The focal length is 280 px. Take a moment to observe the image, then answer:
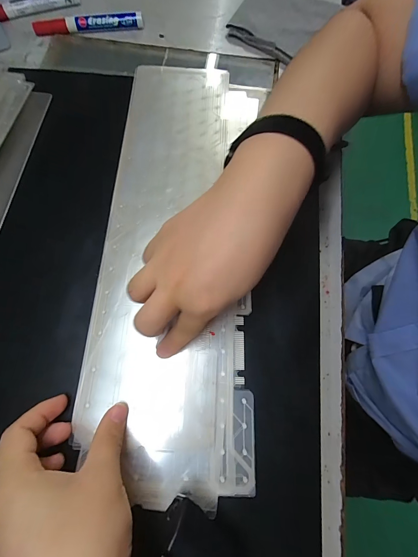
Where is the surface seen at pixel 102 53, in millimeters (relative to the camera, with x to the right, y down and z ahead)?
(-140, -297, 367)

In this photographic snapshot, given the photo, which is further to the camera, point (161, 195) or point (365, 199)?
point (365, 199)

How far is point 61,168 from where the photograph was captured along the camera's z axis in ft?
1.676

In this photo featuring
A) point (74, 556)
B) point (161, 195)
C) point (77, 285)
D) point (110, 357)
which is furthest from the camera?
point (77, 285)

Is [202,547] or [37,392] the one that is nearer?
[202,547]

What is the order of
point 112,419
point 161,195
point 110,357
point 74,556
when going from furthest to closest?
point 161,195, point 110,357, point 112,419, point 74,556

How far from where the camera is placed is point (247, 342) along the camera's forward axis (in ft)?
0.817

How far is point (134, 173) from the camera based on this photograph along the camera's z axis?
0.300 meters

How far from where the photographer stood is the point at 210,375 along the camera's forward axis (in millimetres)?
238

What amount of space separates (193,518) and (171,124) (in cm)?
36.2

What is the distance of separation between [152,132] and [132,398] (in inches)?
10.98

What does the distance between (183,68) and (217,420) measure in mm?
406

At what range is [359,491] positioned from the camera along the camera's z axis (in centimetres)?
41.0

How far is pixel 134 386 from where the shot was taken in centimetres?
23.5

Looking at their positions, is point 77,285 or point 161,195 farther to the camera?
point 77,285

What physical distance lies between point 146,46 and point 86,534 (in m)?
0.499

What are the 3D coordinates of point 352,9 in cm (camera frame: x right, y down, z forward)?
(12.3, -23.2, 24.0)

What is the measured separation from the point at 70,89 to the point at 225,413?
44.5cm

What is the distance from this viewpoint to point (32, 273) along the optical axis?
0.829m

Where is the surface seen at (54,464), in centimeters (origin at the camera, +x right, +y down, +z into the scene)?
(-11.6, 13.9, 20.9)

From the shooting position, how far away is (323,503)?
8.46 inches

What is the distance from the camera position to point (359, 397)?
0.401m

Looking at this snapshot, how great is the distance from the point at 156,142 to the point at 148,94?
70mm
